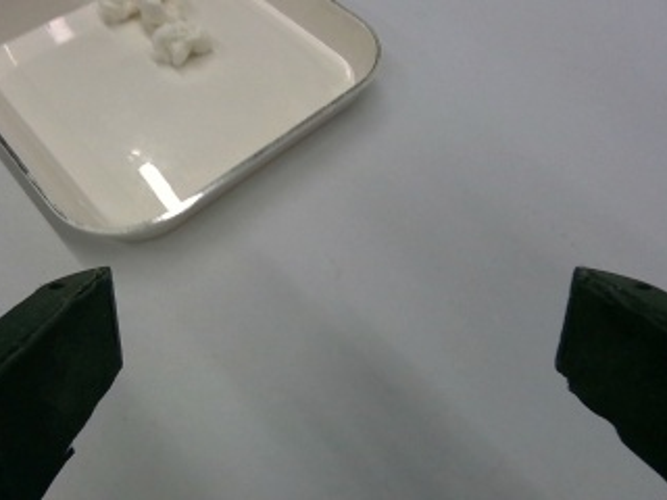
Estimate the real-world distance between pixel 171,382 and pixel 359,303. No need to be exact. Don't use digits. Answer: Seven centimetres
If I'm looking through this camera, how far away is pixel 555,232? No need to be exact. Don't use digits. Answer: Eighteen centimetres
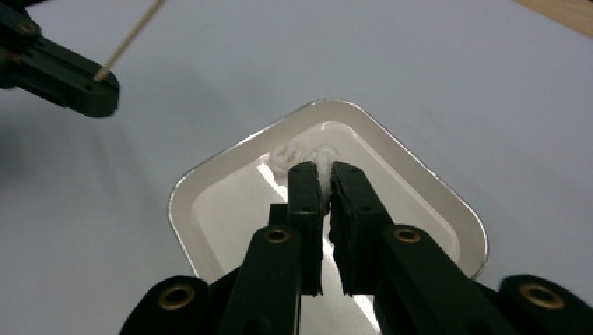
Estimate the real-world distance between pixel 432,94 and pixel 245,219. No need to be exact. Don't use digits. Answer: Eighteen centimetres
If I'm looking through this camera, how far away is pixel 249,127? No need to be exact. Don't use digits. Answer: Twenty-four centimetres
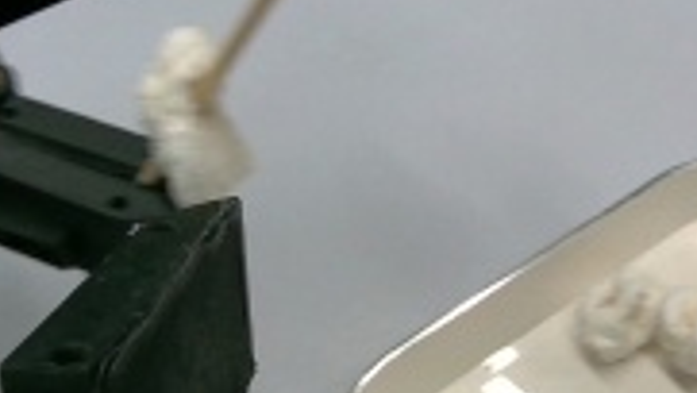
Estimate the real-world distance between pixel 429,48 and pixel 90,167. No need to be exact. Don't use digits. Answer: Twenty-one centimetres
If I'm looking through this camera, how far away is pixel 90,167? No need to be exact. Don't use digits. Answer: Seventeen centimetres
